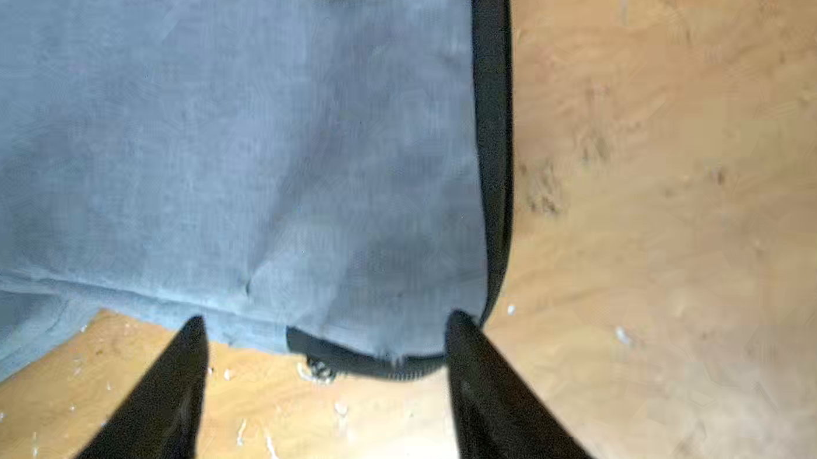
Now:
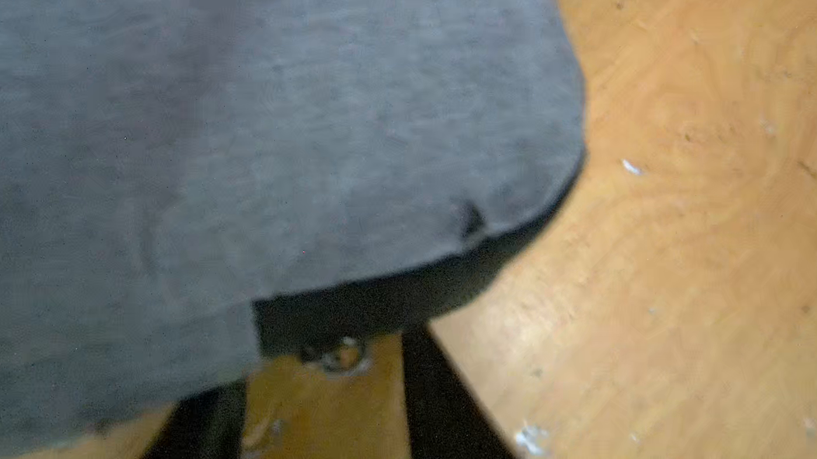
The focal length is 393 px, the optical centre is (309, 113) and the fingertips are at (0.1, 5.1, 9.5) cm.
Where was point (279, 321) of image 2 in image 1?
[294, 338]
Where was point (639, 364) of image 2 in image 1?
out of view
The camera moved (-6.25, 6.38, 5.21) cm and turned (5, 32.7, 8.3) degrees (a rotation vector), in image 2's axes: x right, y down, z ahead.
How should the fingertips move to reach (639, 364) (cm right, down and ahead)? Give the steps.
Match in image 1: out of view, so can't triangulate
Depth by eye ≈ 10.6 cm
Right of the camera ≈ 8.9 cm
Down from the camera ≈ 6.3 cm
Offset = (right, down, depth) − fingertips = (8.9, 6.3, 10.6) − (0.1, 5.1, 9.5) = (8.8, 1.2, 1.1) cm
Is that point where the fingertips would close? no
